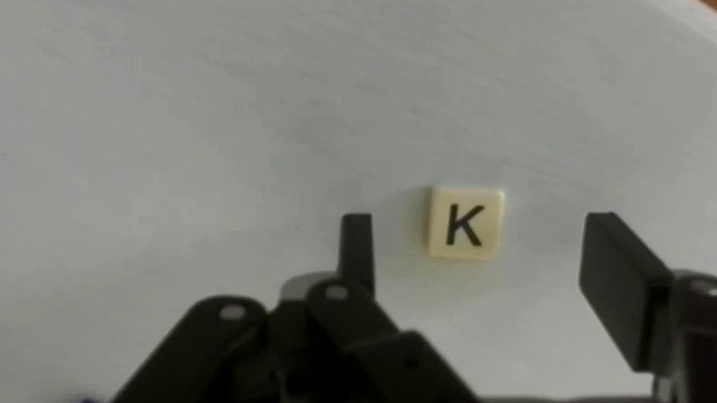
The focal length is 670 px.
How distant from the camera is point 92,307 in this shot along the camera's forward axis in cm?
18.0

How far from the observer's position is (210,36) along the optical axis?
156mm

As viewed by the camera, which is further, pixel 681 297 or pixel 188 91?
pixel 188 91

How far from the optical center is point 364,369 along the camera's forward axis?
0.312 feet

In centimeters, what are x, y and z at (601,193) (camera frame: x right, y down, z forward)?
(6.3, -0.2, 17.2)

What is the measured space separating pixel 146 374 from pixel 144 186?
76mm

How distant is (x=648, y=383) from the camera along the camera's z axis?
194 millimetres

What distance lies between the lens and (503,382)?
7.55 inches

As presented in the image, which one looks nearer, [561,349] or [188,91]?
[188,91]

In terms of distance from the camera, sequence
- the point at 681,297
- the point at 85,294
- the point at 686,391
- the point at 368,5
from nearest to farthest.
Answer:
1. the point at 686,391
2. the point at 681,297
3. the point at 368,5
4. the point at 85,294

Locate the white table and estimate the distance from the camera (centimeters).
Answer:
(47,156), 16.5 centimeters

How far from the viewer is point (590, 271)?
166mm

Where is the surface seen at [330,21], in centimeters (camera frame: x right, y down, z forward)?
(-0.7, -4.3, 15.5)

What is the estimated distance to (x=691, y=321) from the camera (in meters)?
0.111

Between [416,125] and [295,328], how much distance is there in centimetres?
6.5

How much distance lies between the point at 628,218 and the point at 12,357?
169 millimetres

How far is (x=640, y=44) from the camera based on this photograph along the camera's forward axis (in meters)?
0.159

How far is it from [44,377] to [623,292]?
6.01 inches
